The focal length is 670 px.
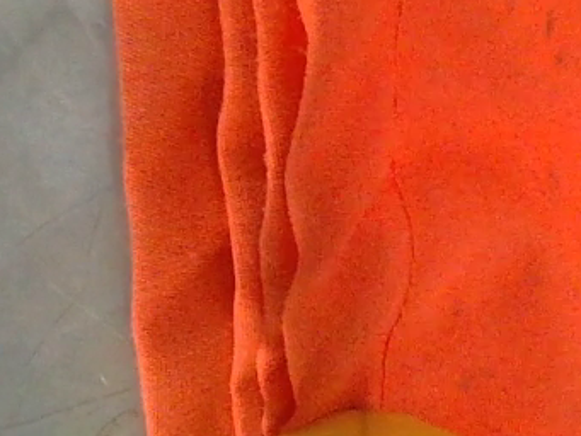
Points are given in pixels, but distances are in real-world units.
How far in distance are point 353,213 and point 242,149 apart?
0.017 metres

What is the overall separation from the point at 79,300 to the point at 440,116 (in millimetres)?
52

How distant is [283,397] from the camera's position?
84mm

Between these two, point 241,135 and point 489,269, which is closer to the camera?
point 241,135

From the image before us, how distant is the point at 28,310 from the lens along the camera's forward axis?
0.234 feet

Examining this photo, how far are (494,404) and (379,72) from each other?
2.25 inches

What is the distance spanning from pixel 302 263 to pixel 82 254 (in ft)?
0.082

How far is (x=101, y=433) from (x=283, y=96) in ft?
0.142

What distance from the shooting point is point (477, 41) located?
9.3 centimetres

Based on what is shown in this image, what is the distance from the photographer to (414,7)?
8.7 centimetres

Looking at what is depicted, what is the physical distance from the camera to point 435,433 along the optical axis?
3.22 inches

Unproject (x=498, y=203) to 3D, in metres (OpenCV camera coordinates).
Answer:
(0.032, -0.002, 0.099)

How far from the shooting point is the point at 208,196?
0.077 metres

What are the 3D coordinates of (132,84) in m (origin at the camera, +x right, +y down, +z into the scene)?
(-0.016, -0.014, 0.071)

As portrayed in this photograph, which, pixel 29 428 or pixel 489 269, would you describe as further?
pixel 489 269

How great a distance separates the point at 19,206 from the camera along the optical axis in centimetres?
6.8

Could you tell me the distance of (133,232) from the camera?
74 millimetres

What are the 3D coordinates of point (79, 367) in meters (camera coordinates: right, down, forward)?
(-0.023, 0.016, 0.075)

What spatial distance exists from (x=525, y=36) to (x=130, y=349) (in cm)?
7.0

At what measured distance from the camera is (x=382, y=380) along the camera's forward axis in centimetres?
9.3
